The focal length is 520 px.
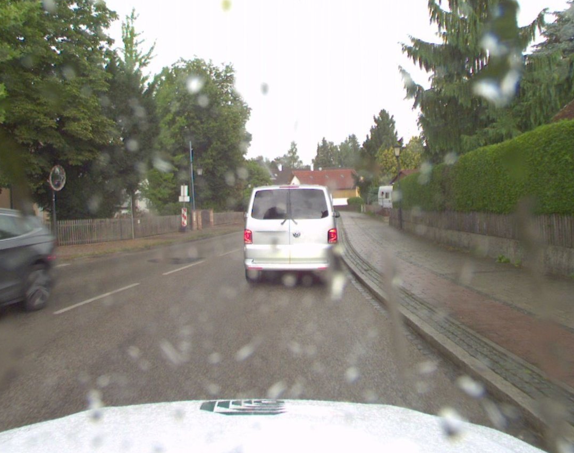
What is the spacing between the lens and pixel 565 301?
713 cm

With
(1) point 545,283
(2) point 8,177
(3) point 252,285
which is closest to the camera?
(1) point 545,283

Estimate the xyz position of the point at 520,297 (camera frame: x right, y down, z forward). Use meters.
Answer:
(3.20, 0.97, 7.64)

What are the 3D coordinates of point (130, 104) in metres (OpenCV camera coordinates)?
(-6.63, -5.03, 20.76)

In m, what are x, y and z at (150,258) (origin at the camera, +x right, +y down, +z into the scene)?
(-4.28, 0.96, 15.50)

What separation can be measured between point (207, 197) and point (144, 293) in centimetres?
3157

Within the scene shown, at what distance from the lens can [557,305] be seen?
702 cm

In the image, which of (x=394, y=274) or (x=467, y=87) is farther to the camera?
(x=467, y=87)

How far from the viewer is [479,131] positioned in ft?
54.4

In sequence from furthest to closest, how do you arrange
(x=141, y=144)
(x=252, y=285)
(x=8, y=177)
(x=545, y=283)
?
(x=141, y=144) > (x=8, y=177) > (x=252, y=285) > (x=545, y=283)

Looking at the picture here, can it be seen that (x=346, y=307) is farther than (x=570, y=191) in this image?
No

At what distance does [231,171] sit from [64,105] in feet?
95.2

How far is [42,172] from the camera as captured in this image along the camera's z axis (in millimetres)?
18662

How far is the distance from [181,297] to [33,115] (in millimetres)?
10787

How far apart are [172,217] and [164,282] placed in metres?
20.0

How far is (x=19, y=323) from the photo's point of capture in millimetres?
6792

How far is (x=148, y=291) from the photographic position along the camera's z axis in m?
9.26

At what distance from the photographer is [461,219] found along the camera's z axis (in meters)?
14.9

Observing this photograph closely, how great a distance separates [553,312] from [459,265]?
4830 millimetres

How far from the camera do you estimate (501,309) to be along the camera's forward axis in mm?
6842

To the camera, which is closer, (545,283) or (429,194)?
(545,283)

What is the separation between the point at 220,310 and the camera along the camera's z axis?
7753mm

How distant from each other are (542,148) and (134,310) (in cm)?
766
